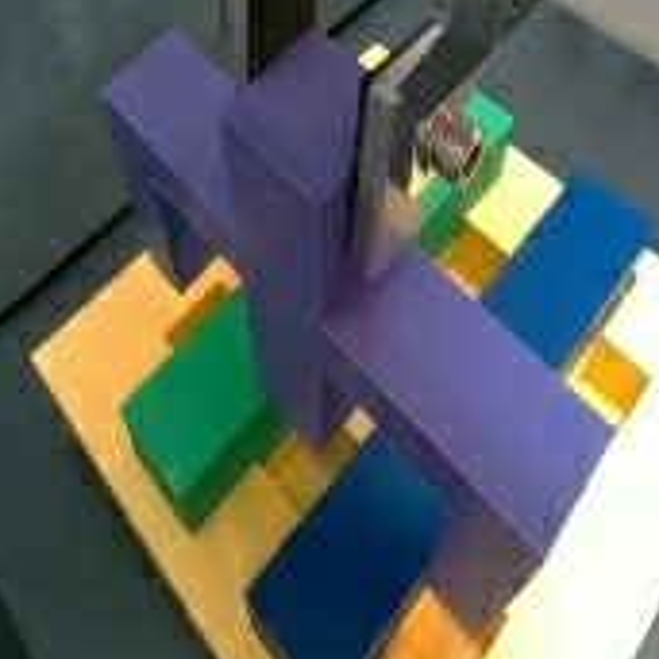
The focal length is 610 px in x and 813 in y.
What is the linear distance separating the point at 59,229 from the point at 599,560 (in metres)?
0.30

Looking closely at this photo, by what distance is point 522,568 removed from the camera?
13.9 cm

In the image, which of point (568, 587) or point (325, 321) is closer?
point (325, 321)

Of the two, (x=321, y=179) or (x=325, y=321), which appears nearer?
(x=321, y=179)

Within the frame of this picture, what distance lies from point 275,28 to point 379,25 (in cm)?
34.0

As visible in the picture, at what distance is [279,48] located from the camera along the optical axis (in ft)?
0.46

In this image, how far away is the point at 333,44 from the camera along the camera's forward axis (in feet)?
0.46

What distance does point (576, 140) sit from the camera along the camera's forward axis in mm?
397

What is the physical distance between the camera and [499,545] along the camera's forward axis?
0.14m

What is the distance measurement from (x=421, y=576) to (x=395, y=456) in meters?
0.03

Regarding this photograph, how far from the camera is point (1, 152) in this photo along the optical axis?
31.8 centimetres

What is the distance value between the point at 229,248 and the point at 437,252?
0.14 meters

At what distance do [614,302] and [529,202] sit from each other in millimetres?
53

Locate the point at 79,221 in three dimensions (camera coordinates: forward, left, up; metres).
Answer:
(0.343, 0.147, 0.048)

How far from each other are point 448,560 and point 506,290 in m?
0.10

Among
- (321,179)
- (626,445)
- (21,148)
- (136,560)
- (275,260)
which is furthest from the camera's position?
(21,148)

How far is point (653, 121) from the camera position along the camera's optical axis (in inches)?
15.97

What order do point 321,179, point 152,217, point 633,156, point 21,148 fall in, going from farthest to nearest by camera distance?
point 633,156, point 21,148, point 152,217, point 321,179

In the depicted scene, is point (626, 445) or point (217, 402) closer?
point (217, 402)

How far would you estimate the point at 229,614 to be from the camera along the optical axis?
0.21m

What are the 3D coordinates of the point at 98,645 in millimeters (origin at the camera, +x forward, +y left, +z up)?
(257, 100, -103)

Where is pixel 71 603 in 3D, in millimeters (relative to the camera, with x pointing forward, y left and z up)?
(264, 116, -92)

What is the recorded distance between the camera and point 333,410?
0.19 metres
